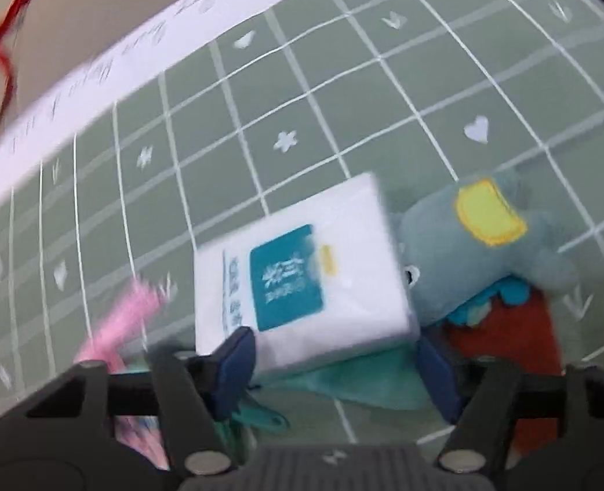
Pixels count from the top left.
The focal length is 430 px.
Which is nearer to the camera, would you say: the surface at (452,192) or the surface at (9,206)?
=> The surface at (452,192).
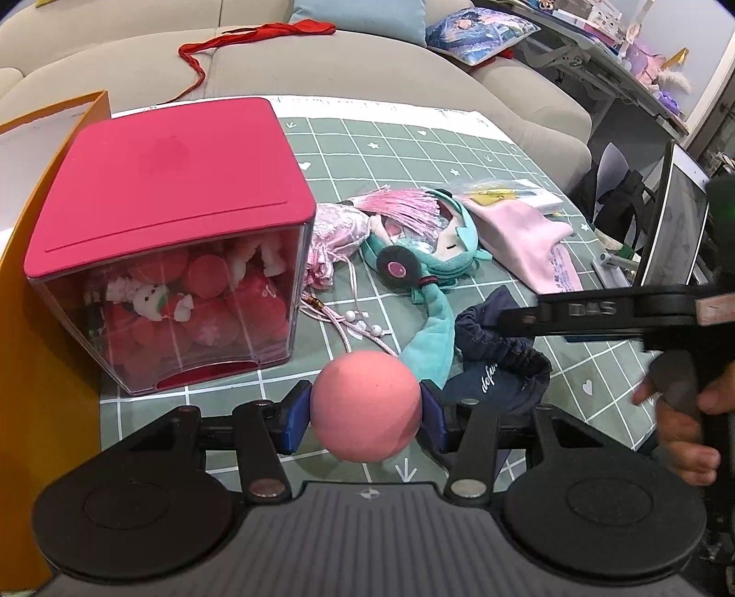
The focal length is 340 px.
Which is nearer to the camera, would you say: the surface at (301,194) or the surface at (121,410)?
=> The surface at (301,194).
